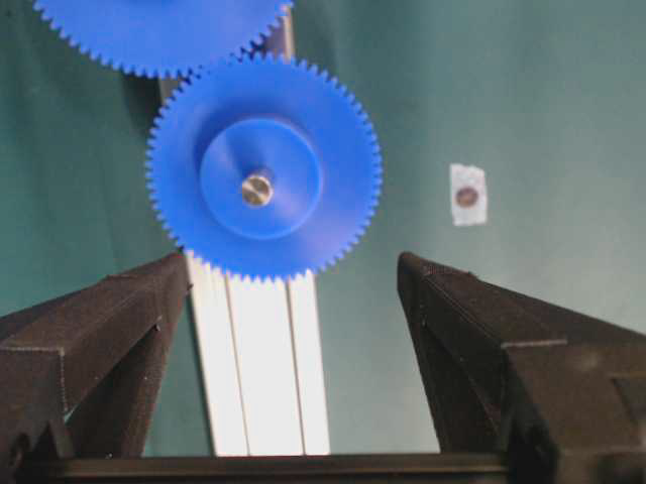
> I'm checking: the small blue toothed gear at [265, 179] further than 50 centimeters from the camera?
No
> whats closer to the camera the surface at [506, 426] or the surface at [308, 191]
It's the surface at [506, 426].
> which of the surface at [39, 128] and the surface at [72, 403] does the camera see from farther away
Looks like the surface at [39, 128].
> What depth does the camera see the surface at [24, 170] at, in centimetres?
Roughly 33.1 centimeters from the viewpoint.
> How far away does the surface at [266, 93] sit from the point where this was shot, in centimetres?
About 26.3 centimeters from the camera.
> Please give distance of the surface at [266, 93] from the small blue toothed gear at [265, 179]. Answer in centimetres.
About 4.0 centimeters, straight-line.
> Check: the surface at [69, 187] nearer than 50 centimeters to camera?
Yes
